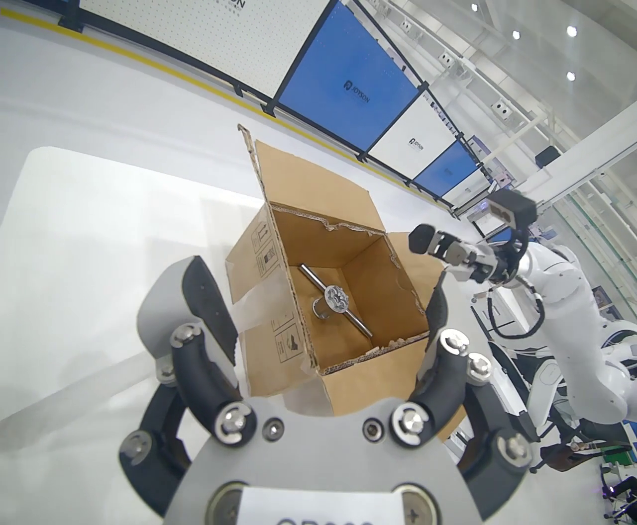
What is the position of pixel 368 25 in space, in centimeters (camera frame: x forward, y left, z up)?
(188.1, -37.1, 200.3)

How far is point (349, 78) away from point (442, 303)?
9.214ft

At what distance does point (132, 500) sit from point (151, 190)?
42.9cm

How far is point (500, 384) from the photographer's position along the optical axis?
1571 mm

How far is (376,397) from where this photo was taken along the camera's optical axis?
0.866ft

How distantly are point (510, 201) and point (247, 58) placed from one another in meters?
2.350

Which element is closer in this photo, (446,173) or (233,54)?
(233,54)

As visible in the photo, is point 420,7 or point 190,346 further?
point 420,7

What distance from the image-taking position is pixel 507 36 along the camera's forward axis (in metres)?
4.241

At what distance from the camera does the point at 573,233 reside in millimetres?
4646

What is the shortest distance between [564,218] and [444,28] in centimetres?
464.1

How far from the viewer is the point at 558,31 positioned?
3.319m

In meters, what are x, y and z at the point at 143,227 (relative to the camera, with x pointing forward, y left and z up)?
(0.365, 0.285, 0.055)

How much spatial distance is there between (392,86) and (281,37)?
4.098 ft

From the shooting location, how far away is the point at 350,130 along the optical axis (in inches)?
109.00

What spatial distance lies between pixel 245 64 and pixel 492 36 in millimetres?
5711

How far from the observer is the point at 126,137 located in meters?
1.118

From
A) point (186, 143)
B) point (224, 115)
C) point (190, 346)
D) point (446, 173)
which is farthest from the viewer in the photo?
point (446, 173)

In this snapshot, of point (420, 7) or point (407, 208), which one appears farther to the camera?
point (420, 7)

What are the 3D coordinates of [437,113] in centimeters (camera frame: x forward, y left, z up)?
(291.2, -142.9, 188.2)

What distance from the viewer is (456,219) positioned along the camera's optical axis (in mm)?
4896

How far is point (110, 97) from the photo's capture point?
3.852 feet

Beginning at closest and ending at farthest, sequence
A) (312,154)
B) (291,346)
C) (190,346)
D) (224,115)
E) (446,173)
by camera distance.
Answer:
(190,346)
(291,346)
(224,115)
(312,154)
(446,173)
